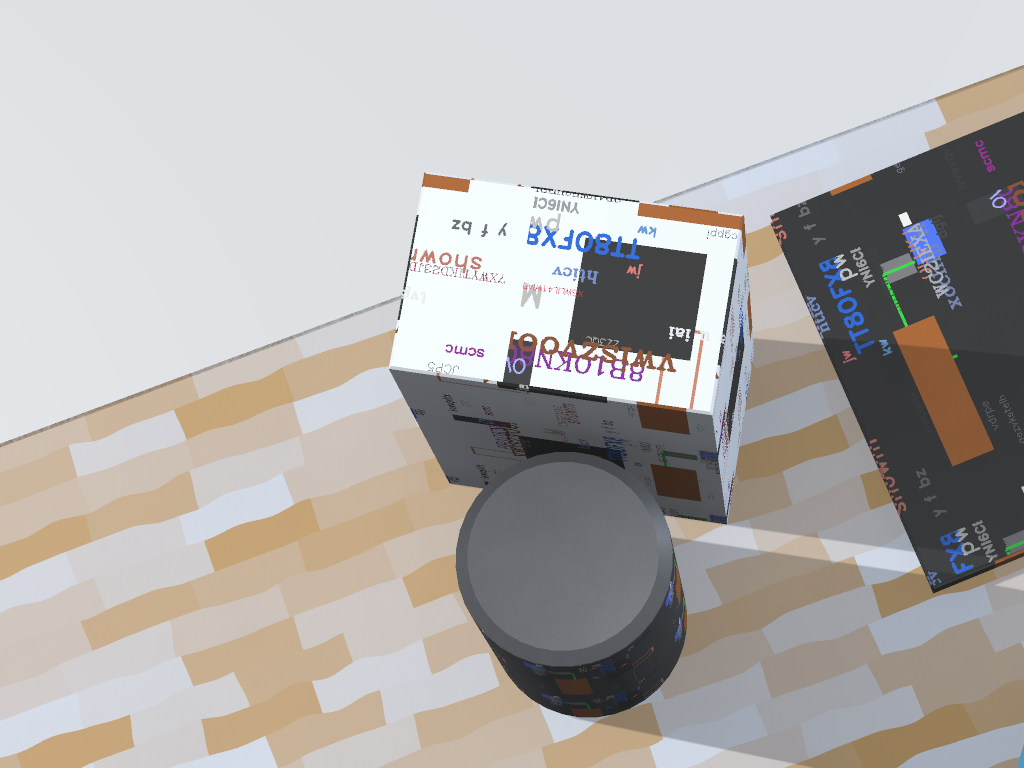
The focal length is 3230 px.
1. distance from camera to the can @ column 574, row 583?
97 centimeters
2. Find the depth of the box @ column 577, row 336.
94 centimeters
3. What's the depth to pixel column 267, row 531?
111 centimeters
